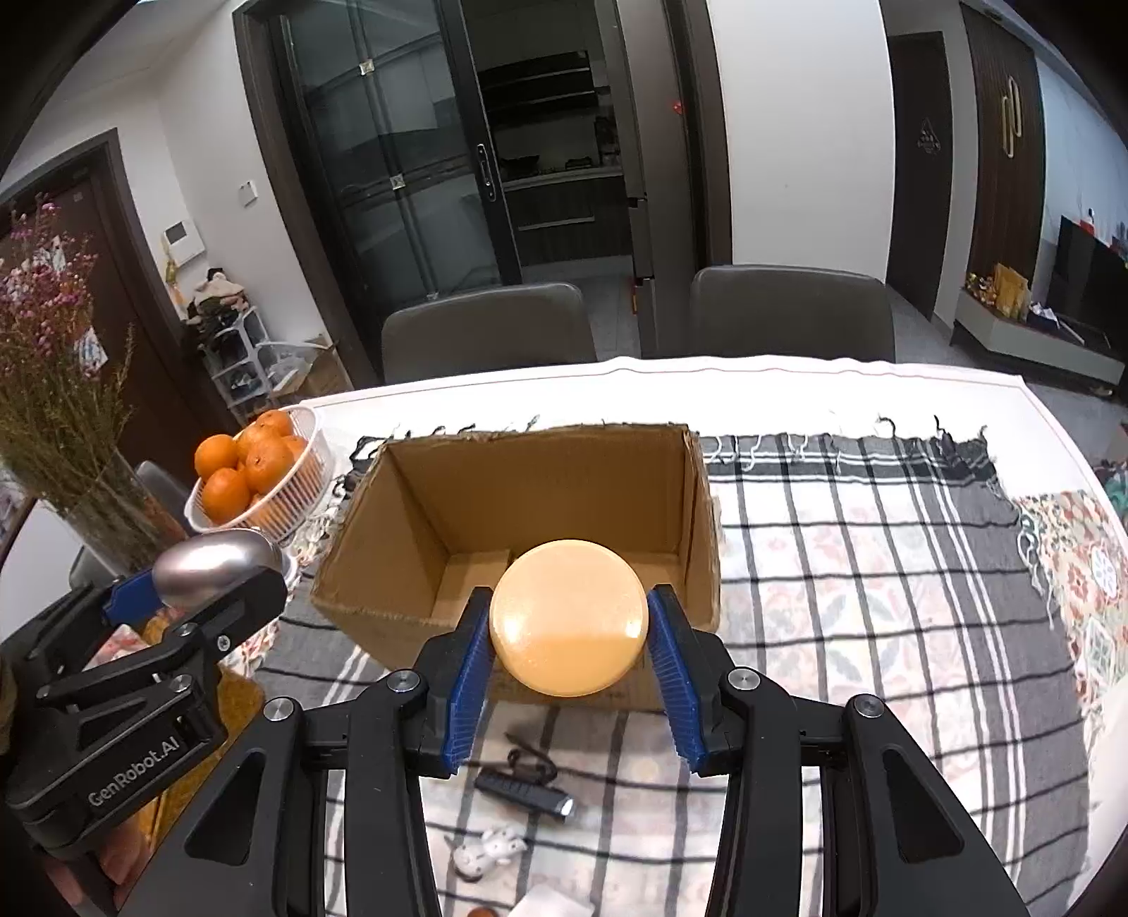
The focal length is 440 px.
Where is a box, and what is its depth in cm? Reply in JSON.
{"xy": [395, 494], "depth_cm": 32.5}
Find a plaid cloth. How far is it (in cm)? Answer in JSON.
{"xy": [882, 600], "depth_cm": 30.2}
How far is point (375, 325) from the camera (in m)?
1.63
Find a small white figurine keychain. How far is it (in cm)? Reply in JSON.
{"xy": [486, 851], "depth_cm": 21.0}
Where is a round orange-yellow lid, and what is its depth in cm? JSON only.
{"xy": [568, 618], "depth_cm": 10.1}
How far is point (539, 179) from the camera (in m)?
2.54
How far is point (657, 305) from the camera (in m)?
1.57
